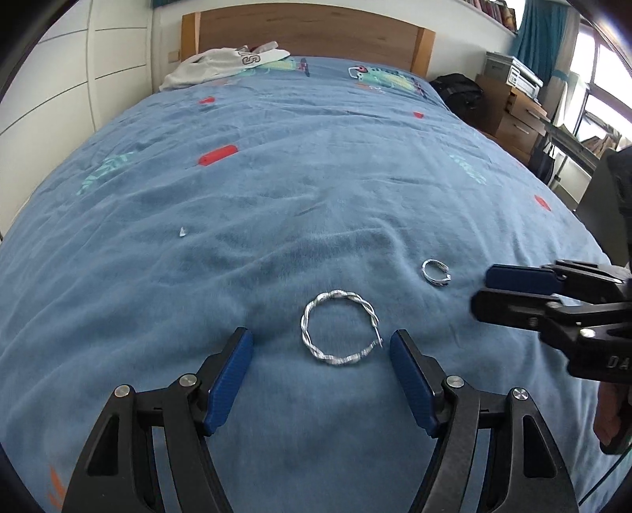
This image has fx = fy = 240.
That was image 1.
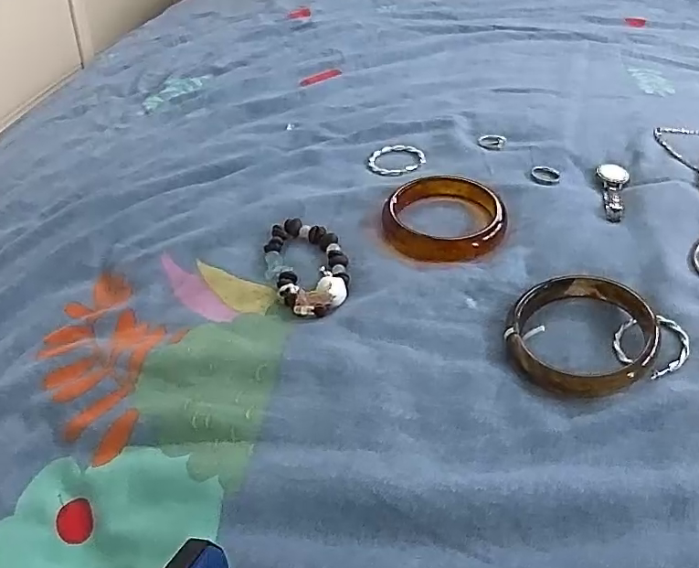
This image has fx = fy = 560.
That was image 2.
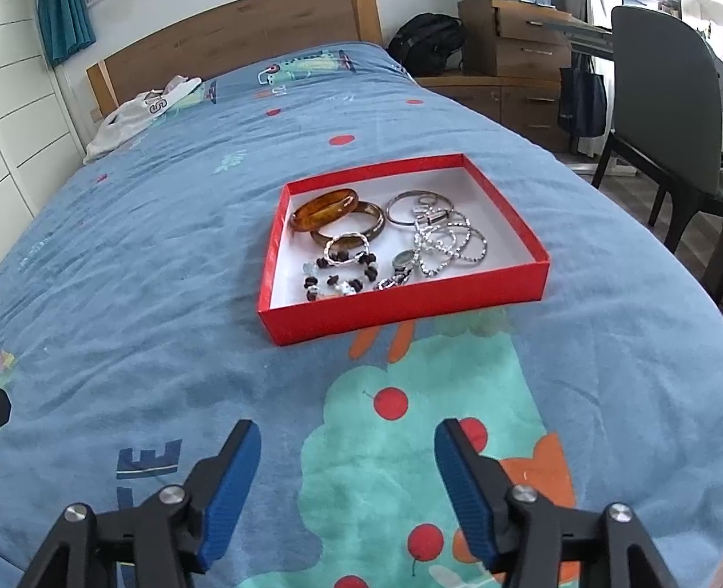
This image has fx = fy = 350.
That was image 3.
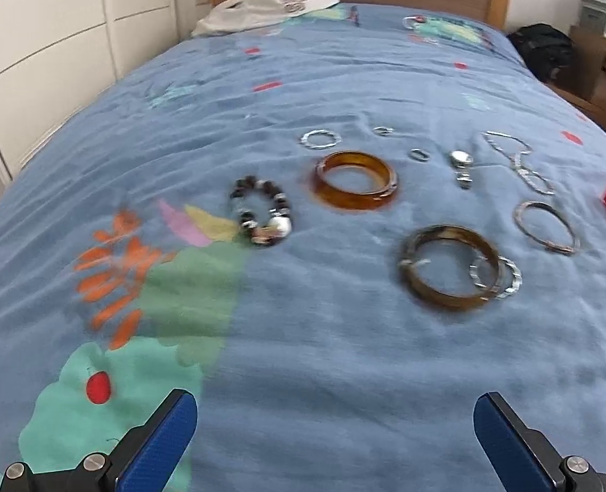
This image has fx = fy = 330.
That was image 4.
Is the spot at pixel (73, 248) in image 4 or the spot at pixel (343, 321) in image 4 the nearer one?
the spot at pixel (343, 321) in image 4
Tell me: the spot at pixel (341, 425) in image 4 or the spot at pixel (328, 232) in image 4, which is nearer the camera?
the spot at pixel (341, 425) in image 4
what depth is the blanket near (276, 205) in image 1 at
about 17.1 centimeters
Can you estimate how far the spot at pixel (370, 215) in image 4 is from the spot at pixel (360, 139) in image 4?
about 12.7 centimeters
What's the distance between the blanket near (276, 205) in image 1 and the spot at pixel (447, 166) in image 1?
about 25.7 centimeters
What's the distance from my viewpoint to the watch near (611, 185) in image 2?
about 35.6 centimeters
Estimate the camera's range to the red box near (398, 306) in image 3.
about 23.3 centimeters
